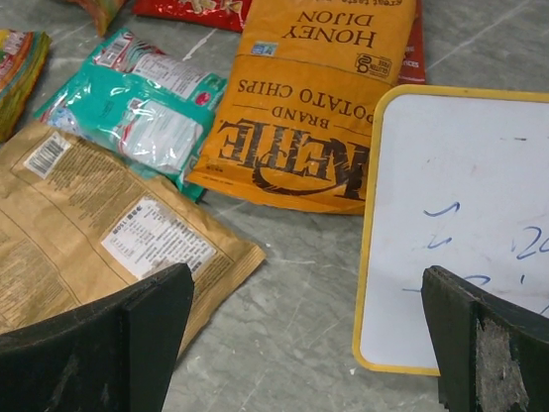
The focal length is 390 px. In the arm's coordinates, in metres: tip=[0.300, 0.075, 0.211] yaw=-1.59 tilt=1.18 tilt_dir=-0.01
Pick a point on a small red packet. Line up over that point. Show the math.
Small red packet: at (220, 9)
Going straight down, the gripper lands at: (326, 311)
Offset right in the picture: about -0.115 m
Offset up in the picture: about 0.322 m
Picture right, in the arm's axes = (cos(yaw), sin(yaw)) = (cos(-1.59), sin(-1.59)) = (-0.019, -1.000)
Picture up, in the arm's axes = (-sin(yaw), cos(yaw)) = (1.000, -0.019)
Move = offset right * picture right + offset up * picture up = -0.115 * (-0.019, -1.000) + 0.322 * (1.000, -0.019) = (0.324, 0.109) m
New position = tip + move = (0.300, 0.075) + (0.324, 0.109) = (0.624, 0.184) m
Distance to move = sqrt(0.324^2 + 0.109^2) = 0.342 m
Lined up to begin with (within 0.02 m)? 0.342 >= 0.02, so no
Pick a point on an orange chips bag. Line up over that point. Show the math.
Orange chips bag: at (321, 54)
Going straight down, the gripper lands at: (326, 311)
Offset right in the picture: about -0.003 m
Offset up in the picture: about 0.236 m
Picture right, in the arm's axes = (cos(yaw), sin(yaw)) = (cos(-1.59), sin(-1.59)) = (-0.019, -1.000)
Picture up, in the arm's axes = (-sin(yaw), cos(yaw)) = (1.000, -0.019)
Move = offset right * picture right + offset up * picture up = -0.003 * (-0.019, -1.000) + 0.236 * (1.000, -0.019) = (0.236, -0.001) m
New position = tip + move = (0.300, 0.075) + (0.236, -0.001) = (0.536, 0.074) m
Distance to move = sqrt(0.236^2 + (-0.001)^2) = 0.236 m
Lined up to begin with (within 0.02 m)? 0.236 >= 0.02, so no
